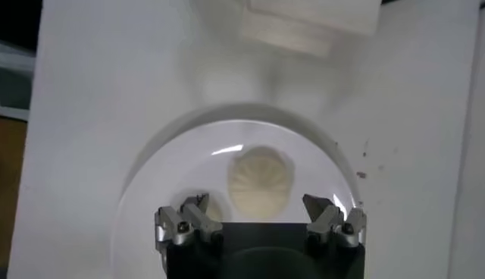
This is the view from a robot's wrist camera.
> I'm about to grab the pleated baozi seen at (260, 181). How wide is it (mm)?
Around 88 millimetres, I'd say.
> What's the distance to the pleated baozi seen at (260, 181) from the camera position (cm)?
It's 32.5 centimetres away.
